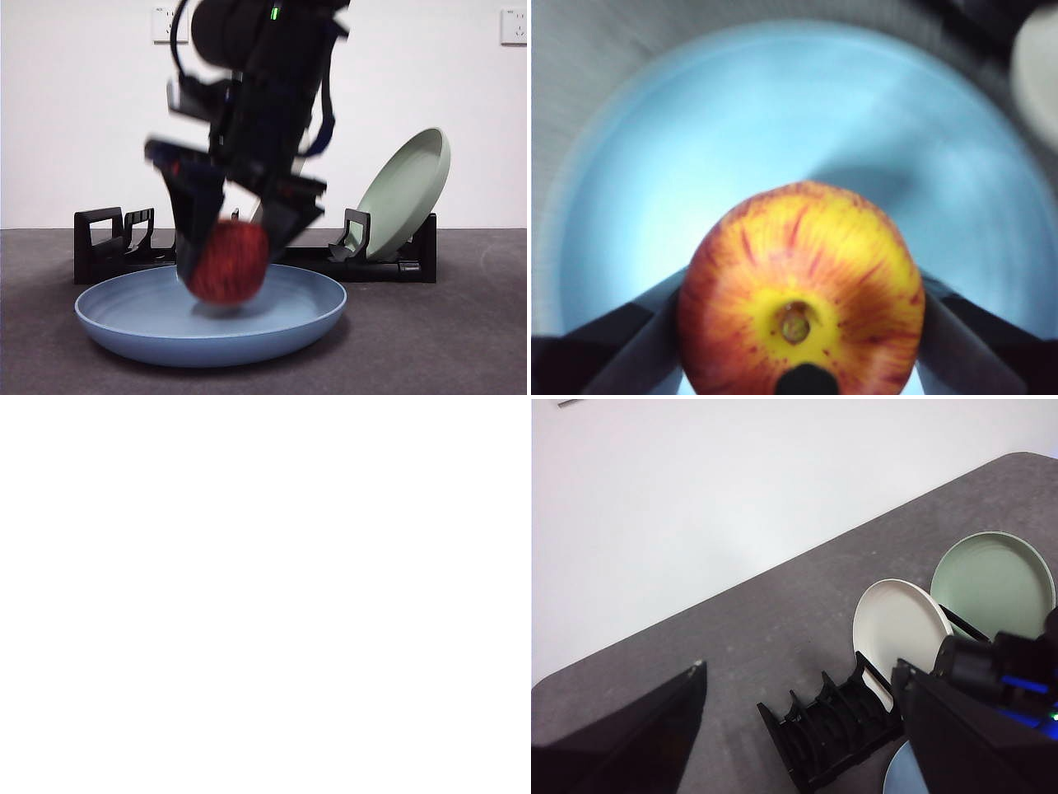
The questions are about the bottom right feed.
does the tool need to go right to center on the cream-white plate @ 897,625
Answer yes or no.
yes

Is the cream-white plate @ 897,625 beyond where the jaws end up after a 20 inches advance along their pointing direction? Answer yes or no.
no

